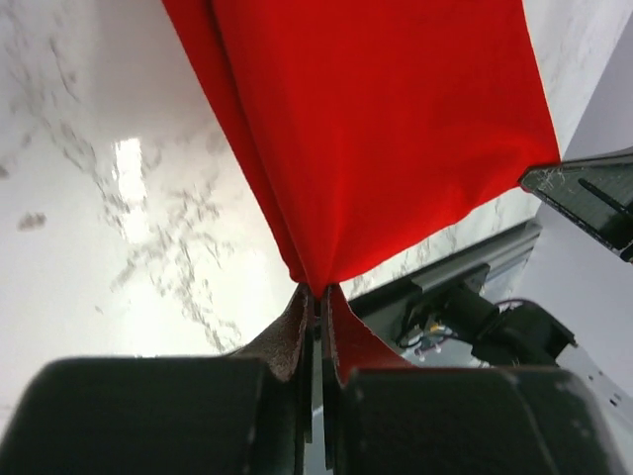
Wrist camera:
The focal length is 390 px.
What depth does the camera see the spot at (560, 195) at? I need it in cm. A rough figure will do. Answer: 27 cm
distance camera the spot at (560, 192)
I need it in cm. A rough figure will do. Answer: 27 cm
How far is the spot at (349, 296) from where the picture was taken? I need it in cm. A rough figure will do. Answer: 38 cm
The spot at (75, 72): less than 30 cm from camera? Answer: yes
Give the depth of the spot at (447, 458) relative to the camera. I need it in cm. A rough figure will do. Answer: 3 cm
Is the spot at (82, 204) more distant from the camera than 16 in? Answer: no
